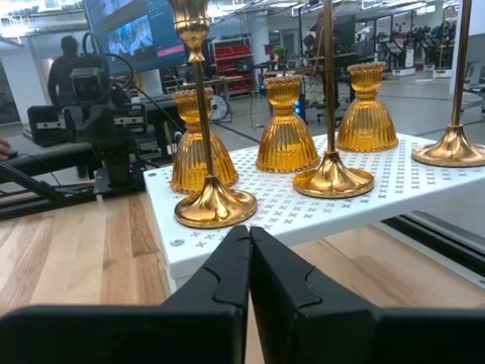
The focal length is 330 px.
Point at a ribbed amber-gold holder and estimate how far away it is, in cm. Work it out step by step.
Location: (288, 155)
Opposite edges: (287, 76), (287, 171)
Size in the image = 171 - 76 = 95 px
True size: about 10.0 cm
Distance from the camera = focal length * true size / size in the image = 330 * 10.0 / 95 = 34.7 cm
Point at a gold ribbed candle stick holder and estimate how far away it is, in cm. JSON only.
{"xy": [189, 168], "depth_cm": 31.4}
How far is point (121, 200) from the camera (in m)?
0.70
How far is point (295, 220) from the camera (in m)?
0.23
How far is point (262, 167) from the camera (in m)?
0.35
